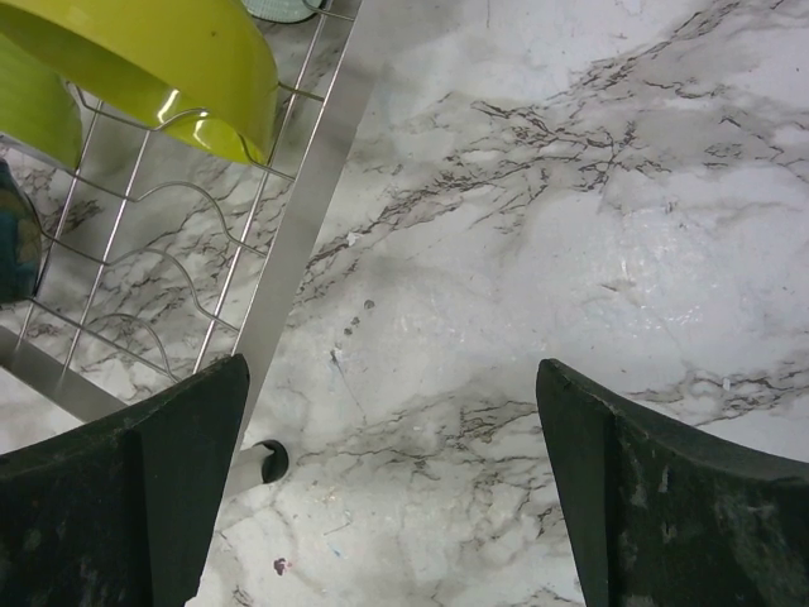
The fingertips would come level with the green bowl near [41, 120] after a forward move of 14.2 cm.
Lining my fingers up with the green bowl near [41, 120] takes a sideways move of 17.2 cm left.
